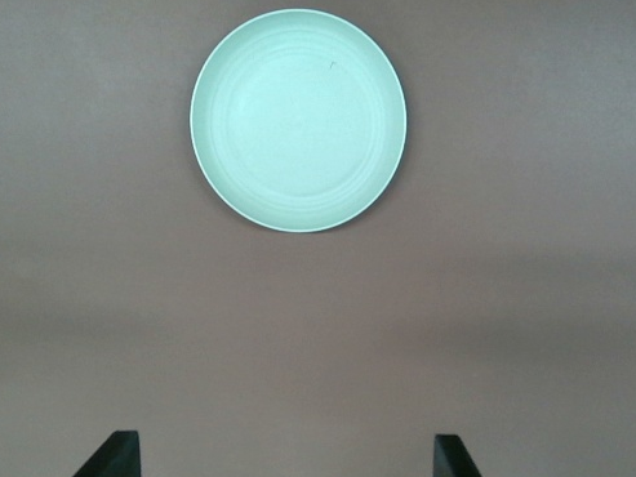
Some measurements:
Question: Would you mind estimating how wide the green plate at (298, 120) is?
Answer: I'd say 23.0cm.

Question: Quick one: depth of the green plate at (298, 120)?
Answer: 54.1cm or so.

